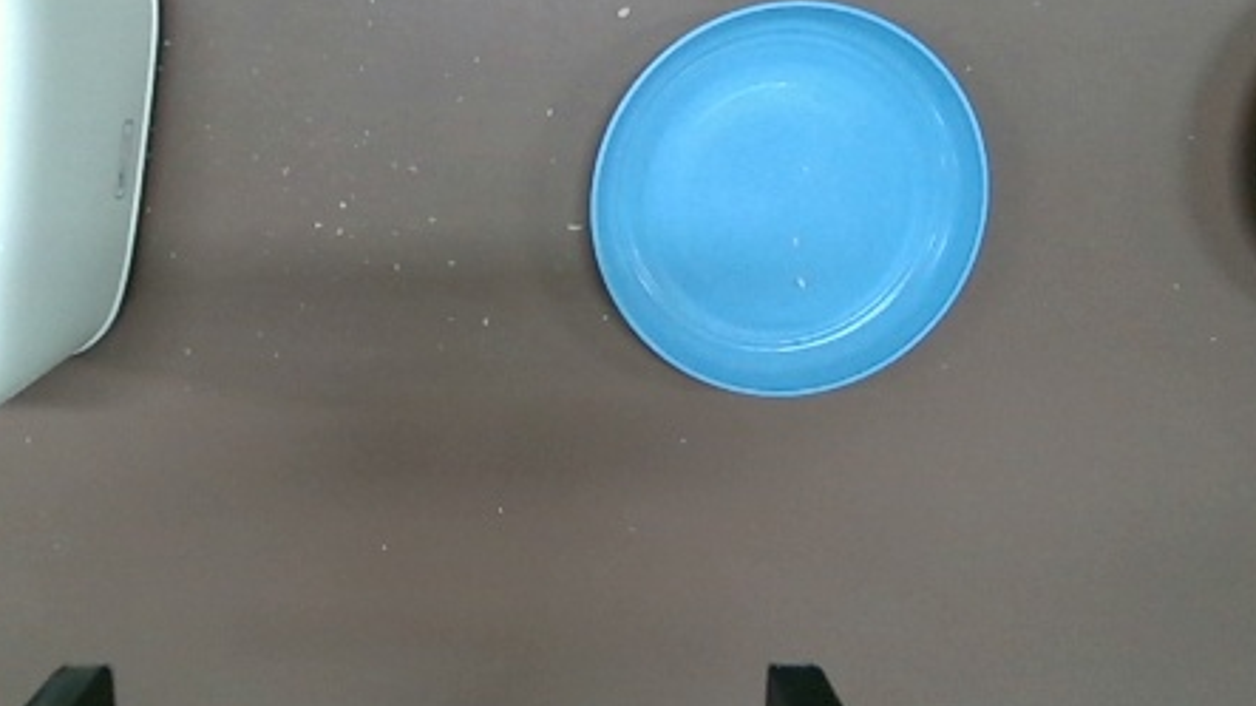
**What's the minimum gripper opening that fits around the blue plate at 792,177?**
I'd put it at 19.7 centimeters.

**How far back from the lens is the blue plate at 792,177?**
Approximately 56.1 centimeters.

